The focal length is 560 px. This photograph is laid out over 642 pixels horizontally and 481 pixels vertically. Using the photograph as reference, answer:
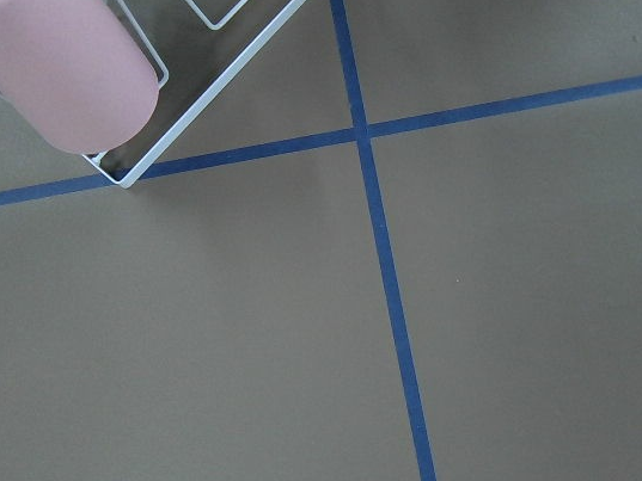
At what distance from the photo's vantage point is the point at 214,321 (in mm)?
387

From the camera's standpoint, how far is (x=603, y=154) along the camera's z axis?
38.7cm

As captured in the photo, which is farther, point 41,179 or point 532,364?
point 41,179

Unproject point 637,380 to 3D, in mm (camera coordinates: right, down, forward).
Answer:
(215, 95, 366)

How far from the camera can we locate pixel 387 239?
38.8cm

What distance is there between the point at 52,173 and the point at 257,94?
0.158m

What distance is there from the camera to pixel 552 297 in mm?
377

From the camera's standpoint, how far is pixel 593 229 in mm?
381

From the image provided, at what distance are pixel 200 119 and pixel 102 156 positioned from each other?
7.4 centimetres

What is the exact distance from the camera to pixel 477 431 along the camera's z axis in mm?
369

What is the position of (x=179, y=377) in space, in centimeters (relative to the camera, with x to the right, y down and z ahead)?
(-9.7, 9.5, 38.4)

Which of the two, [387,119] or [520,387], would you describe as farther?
[387,119]

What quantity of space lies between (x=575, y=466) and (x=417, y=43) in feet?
1.030

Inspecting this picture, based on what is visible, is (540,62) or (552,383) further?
(540,62)

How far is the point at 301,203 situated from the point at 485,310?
148mm

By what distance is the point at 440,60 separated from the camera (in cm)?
40.3

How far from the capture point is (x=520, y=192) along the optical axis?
0.387 meters

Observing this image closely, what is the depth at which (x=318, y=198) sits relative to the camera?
39.5cm

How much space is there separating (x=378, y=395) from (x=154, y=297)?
0.555 feet

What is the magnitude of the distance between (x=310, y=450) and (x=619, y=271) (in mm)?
246

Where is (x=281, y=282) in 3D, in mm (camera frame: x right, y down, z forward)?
(-27, 29, 388)
